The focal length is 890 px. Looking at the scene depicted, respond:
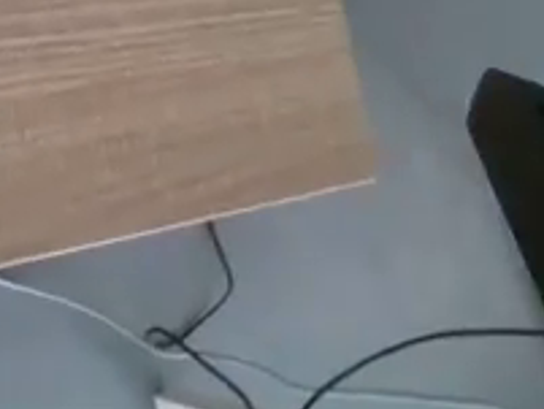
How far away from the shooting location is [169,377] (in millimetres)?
1192

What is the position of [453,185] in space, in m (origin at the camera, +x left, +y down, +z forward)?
(-0.273, -0.033, 1.503)

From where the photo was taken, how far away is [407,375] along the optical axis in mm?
1426

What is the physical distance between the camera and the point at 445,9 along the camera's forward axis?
152.8 centimetres

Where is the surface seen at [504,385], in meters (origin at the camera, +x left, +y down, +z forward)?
(-0.350, 0.282, 1.535)

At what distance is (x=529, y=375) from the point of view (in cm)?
156.6

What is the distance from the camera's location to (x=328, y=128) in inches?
15.06

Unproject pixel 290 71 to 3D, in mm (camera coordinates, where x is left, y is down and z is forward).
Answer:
(-6, -55, 373)

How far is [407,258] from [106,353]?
1.690 feet

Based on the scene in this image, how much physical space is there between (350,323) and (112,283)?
38.2 cm

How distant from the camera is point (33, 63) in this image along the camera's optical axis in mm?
306

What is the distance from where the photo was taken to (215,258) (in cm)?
124.9

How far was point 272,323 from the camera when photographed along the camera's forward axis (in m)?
1.29

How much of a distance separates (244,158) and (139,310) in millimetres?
853

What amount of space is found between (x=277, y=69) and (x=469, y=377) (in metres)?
1.21

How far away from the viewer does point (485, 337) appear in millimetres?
1522
